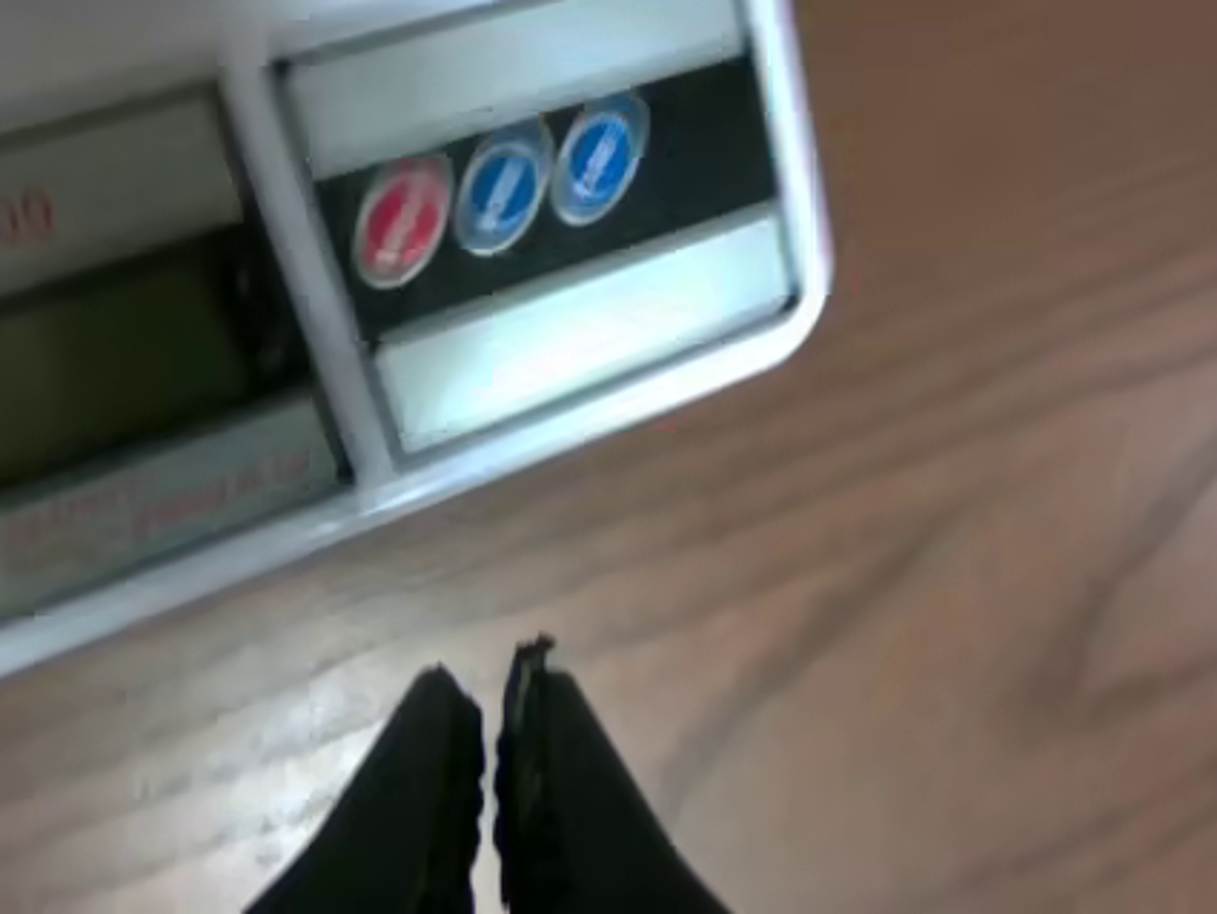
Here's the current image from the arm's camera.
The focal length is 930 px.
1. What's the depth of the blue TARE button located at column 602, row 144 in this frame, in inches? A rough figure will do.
5in
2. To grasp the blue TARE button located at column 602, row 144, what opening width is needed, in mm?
11mm
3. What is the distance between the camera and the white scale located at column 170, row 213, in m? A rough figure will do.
0.11m
